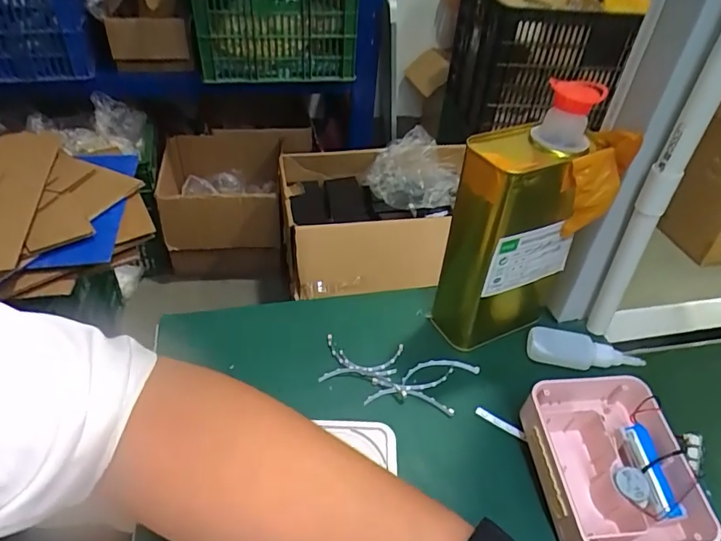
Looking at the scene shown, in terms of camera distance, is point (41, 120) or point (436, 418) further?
point (41, 120)

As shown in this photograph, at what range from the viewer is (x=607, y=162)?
39.3 cm

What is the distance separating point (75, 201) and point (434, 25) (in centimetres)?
134.0

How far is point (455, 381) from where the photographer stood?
0.47 meters

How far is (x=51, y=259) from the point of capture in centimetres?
93.6

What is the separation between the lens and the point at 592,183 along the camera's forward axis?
0.40 metres

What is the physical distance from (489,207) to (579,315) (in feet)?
0.65

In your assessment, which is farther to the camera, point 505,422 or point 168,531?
point 505,422

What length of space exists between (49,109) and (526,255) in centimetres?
149.7

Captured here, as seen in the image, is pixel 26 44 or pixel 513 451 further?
pixel 26 44

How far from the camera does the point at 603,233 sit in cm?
45.1

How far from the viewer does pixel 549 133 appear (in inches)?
15.84

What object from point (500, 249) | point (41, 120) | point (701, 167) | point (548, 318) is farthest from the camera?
point (701, 167)

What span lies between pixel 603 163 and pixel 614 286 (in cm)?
14.6

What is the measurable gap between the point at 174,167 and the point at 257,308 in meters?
1.21

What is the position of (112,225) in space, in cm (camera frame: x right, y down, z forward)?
(-50.4, -9.2, 102.9)

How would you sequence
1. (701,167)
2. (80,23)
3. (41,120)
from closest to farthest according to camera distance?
(80,23) → (41,120) → (701,167)

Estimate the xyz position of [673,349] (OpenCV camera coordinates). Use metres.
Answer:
(0.375, 0.095, 0.602)

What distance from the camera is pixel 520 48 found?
52.95 inches

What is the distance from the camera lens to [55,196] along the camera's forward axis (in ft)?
3.39

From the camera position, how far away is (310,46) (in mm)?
1278

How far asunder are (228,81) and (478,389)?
4.154 ft

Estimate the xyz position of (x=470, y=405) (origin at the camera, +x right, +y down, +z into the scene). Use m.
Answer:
(0.099, 0.121, 0.452)
